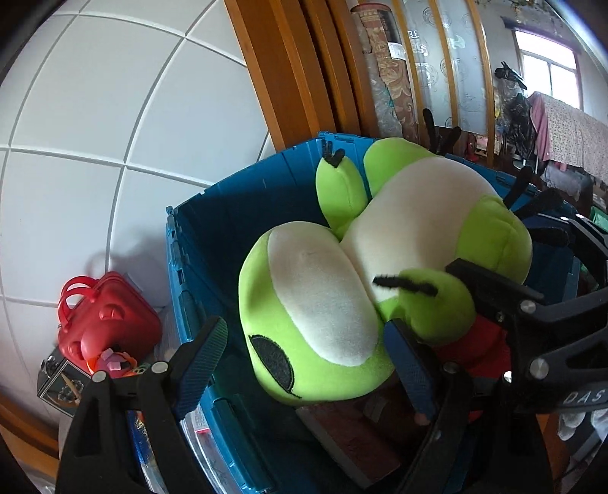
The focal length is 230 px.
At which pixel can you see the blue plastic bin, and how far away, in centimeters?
(228, 213), 48.4 centimeters

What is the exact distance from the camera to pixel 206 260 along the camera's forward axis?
15.59 inches

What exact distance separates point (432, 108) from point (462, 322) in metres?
1.405

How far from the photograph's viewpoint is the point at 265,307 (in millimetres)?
123

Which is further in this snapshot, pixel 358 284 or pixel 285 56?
pixel 285 56

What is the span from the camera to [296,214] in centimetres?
56.7

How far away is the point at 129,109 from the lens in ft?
1.250

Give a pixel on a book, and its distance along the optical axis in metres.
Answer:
[342, 429], 0.171 metres

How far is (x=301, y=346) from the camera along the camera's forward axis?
0.112m

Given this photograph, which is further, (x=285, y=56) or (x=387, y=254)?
(x=285, y=56)

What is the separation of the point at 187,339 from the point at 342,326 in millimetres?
118

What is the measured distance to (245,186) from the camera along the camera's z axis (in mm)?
477

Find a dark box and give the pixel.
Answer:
[61, 384]

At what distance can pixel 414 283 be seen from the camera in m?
0.085

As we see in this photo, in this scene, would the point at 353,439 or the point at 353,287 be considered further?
the point at 353,439

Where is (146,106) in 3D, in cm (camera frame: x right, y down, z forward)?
(-40.8, -39.1, 41.1)

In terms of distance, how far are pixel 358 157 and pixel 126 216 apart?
59.6 centimetres

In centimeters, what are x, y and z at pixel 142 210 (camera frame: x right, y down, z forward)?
(-43.7, -12.6, 51.7)

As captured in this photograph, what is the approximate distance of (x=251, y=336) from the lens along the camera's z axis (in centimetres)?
12.8

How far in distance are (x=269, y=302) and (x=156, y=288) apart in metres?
0.659

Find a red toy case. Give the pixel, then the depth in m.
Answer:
(106,323), 0.385 m
